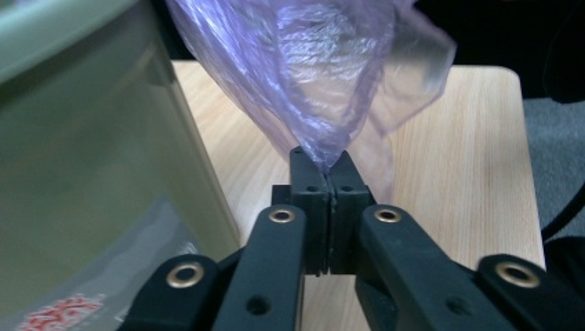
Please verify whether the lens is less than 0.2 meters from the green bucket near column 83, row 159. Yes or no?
yes
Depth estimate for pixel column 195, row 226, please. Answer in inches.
Close to 6.5 inches.
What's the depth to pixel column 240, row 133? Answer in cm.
35.8 centimeters.
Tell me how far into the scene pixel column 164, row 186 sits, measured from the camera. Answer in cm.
Roughly 13.7 centimeters.
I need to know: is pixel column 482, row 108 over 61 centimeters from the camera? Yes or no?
no
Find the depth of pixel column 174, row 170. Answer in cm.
14.4 centimeters, roughly.
